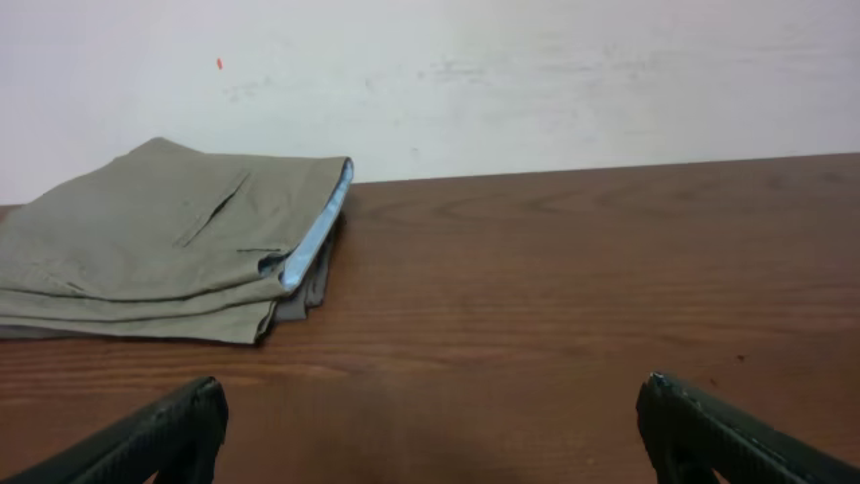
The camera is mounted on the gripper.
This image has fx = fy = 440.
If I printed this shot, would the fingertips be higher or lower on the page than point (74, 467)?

Higher.

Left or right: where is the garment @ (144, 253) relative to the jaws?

Left.

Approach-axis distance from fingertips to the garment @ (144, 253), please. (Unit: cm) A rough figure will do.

About 29cm.

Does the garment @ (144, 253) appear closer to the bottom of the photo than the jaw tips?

No.

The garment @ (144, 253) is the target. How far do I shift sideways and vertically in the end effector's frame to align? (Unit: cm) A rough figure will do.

27cm left; 12cm down.

